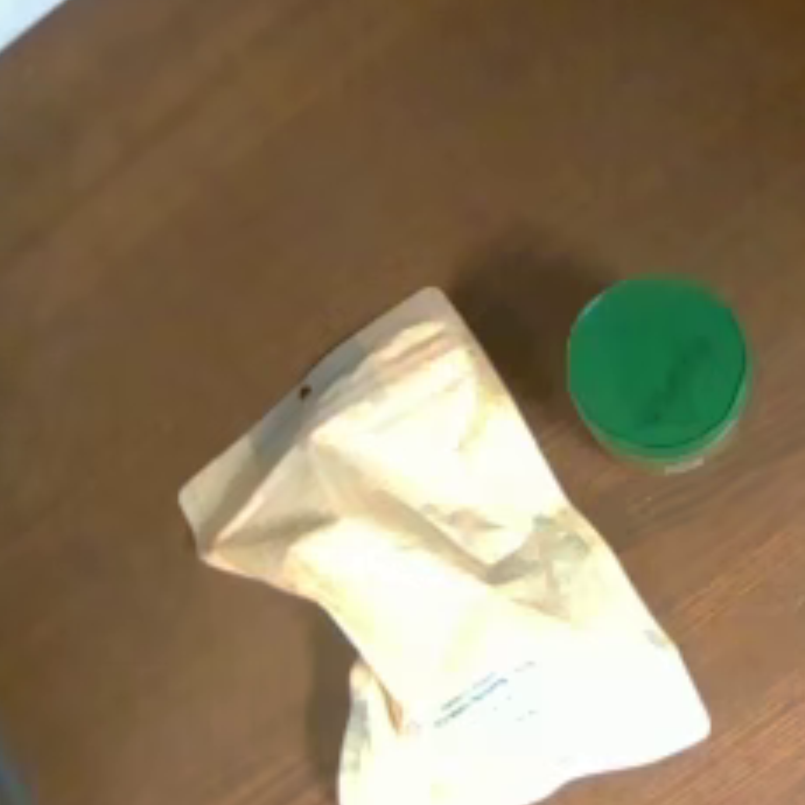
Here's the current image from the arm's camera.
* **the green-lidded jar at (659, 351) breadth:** 2.5 inches
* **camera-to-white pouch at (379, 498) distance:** 18.6 inches
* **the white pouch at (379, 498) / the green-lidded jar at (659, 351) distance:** 5.3 inches
